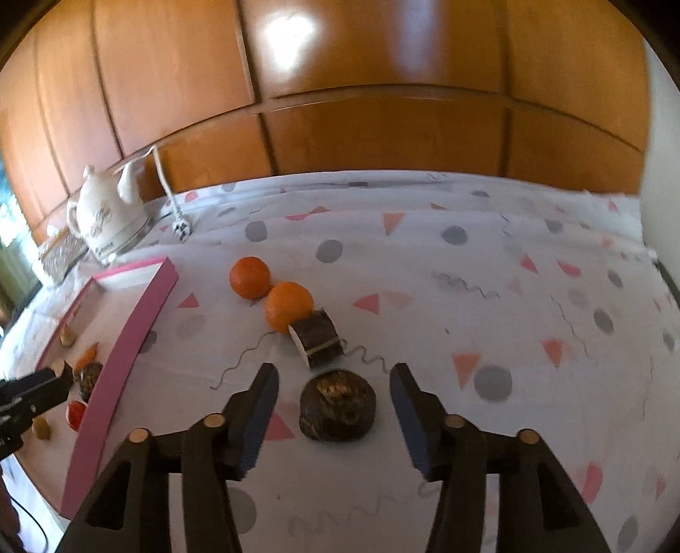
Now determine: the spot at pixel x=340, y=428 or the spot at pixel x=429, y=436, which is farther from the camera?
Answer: the spot at pixel x=340, y=428
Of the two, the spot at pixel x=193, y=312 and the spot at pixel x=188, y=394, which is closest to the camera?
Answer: the spot at pixel x=188, y=394
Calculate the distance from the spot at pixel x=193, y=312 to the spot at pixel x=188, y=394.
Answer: roughly 91 millimeters
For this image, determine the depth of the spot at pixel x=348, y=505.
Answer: roughly 104 millimeters
